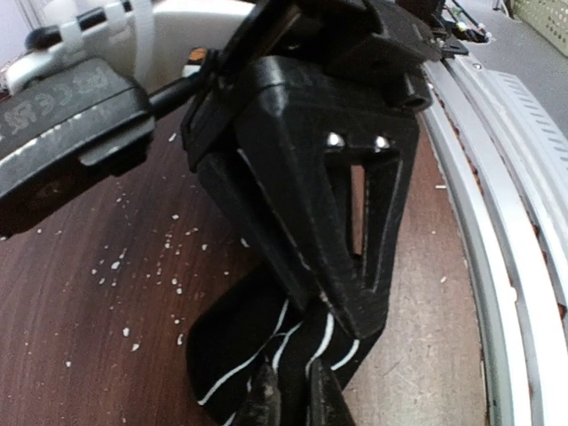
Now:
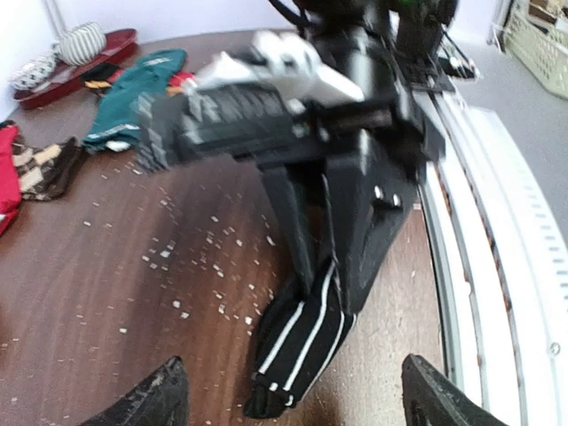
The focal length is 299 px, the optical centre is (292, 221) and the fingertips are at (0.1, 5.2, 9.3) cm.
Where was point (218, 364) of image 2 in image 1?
[177, 415]
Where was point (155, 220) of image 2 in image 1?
[107, 223]
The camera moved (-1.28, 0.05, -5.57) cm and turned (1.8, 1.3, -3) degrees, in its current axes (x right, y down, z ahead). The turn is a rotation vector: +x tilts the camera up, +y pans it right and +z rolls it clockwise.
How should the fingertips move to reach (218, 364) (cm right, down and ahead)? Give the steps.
In image 1: (177, 415)
Lens distortion: too large to triangulate
Estimated depth ≈ 15.3 cm
Right of the camera ≈ -4.2 cm
Down from the camera ≈ 8.1 cm
From the fingertips = (right, down, depth) - fingertips = (-4.2, 8.1, 15.3) - (0.1, 5.2, 9.3) = (-4.3, 2.9, 6.0) cm
If I closed now, would that point be between the fingertips? no
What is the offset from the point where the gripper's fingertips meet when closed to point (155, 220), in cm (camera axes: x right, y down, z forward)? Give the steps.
In image 1: (107, 223)
Lens distortion: too large to triangulate
Estimated depth ≈ 21.5 cm
Right of the camera ≈ -10.6 cm
Down from the camera ≈ -0.1 cm
From the fingertips = (right, down, depth) - fingertips = (-10.6, -0.1, 21.5) - (0.1, 5.2, 9.3) = (-10.7, -5.3, 12.2) cm
If I closed now, would that point be between the fingertips? no
